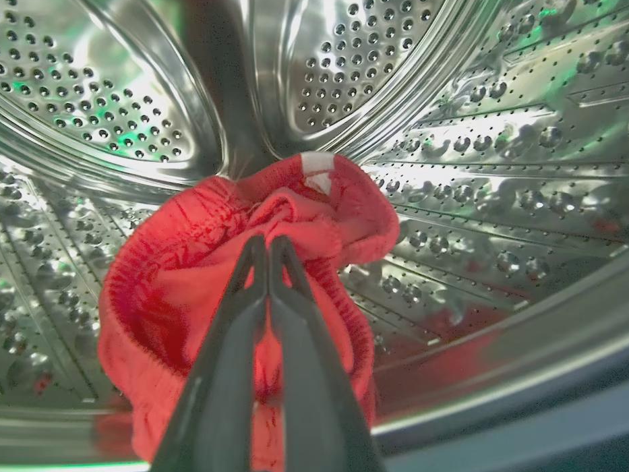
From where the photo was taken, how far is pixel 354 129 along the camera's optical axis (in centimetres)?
38.3

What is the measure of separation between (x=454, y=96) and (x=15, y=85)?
39.5 centimetres

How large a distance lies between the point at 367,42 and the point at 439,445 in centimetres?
34.2

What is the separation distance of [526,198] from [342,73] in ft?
0.723

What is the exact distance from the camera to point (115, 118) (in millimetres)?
295

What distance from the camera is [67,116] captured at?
27.5 cm

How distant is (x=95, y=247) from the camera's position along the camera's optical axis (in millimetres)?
262

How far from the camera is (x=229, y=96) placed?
323 mm

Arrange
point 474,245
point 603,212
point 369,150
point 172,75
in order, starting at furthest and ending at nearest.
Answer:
point 369,150 > point 172,75 > point 474,245 > point 603,212

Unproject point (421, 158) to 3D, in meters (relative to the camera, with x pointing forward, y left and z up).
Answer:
(0.321, -0.099, 0.072)

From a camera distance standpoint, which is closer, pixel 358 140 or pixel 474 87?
pixel 474 87

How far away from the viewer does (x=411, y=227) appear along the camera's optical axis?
0.285m

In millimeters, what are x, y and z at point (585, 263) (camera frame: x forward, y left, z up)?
(194, -147, -15)

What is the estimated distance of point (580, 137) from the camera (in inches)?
8.65

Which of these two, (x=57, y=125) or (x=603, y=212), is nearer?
(x=603, y=212)

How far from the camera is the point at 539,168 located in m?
0.237

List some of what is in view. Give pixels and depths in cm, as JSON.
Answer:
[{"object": "steel drum", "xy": [48, 93], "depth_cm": 25.9}]

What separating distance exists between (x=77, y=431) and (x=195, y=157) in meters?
0.284
